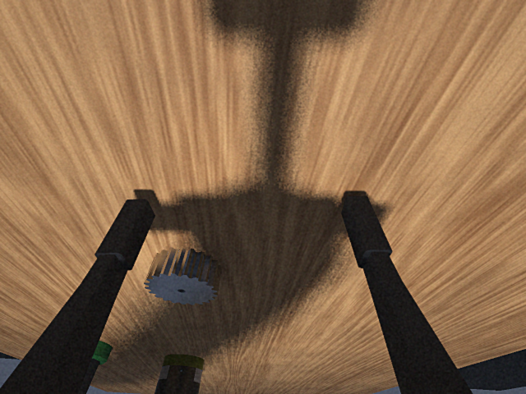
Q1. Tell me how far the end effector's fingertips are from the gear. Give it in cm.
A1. roughly 6.9 centimeters

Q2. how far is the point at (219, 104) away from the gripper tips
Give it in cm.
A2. About 5.2 centimeters.

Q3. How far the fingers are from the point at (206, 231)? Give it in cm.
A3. Estimated at 4.2 centimeters.

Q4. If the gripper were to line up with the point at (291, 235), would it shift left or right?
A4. Right!

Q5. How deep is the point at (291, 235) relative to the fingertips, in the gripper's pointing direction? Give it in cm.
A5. 0.6 centimeters ahead.

